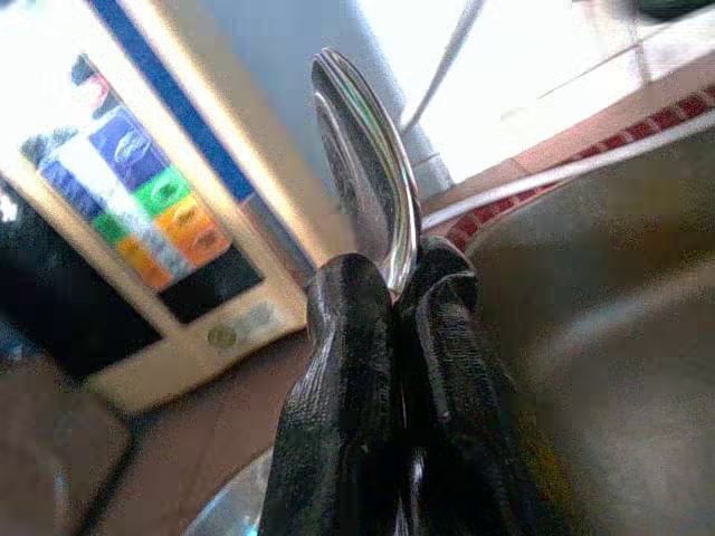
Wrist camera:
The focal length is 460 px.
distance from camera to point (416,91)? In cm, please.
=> around 39.8 cm
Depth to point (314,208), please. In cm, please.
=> around 31.4 cm
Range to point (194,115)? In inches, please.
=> around 10.0 in
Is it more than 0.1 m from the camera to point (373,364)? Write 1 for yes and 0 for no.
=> 0
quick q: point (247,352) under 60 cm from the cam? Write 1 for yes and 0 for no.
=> 1
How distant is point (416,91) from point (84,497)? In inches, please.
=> around 15.5 in
